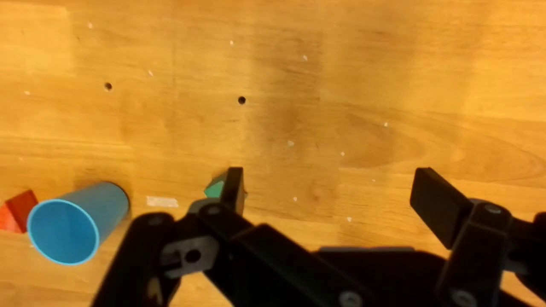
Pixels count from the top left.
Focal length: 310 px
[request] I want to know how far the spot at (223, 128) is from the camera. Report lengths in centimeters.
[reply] 37.1
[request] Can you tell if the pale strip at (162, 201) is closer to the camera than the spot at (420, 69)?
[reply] No
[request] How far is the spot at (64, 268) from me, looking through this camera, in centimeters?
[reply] 44.1
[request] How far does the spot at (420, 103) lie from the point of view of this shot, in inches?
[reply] 13.7
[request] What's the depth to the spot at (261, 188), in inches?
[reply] 15.2
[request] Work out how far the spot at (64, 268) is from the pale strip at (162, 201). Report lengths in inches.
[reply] 7.4
